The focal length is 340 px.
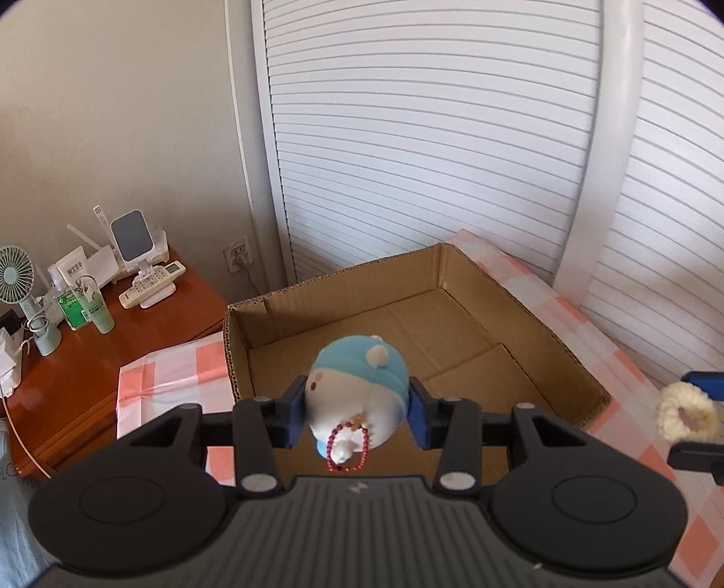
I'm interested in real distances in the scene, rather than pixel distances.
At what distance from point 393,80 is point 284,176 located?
0.433m

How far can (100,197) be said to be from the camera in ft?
1.817

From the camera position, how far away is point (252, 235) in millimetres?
936

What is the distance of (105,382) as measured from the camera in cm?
37.5

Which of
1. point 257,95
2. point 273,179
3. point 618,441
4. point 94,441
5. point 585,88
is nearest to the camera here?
point 618,441

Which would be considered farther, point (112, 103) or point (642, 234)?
point (112, 103)

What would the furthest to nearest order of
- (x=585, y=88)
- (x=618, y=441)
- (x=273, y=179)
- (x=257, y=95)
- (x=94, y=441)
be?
(x=273, y=179) > (x=257, y=95) > (x=94, y=441) > (x=585, y=88) > (x=618, y=441)

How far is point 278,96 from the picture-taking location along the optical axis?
669 millimetres

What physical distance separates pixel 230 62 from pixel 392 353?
84.0cm

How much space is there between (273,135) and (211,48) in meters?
0.288

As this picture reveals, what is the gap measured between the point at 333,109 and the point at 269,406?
2.089 ft

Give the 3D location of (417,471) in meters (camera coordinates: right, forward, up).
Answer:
(0.044, 0.232, -0.128)

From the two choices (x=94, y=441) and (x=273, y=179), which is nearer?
(x=94, y=441)

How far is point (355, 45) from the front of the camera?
18.28 inches

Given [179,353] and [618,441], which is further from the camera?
[179,353]

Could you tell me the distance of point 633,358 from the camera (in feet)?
1.202

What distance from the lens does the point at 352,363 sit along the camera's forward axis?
0.391 ft

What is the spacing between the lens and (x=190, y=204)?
2.445 ft

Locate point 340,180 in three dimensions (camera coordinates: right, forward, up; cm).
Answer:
(-3.9, 68.4, 25.8)

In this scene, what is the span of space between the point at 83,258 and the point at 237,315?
1.065 ft

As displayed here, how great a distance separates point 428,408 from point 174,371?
0.321 meters

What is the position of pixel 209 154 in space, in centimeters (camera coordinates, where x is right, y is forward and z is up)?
(-36.9, 71.8, 36.5)

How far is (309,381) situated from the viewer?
12.4 centimetres
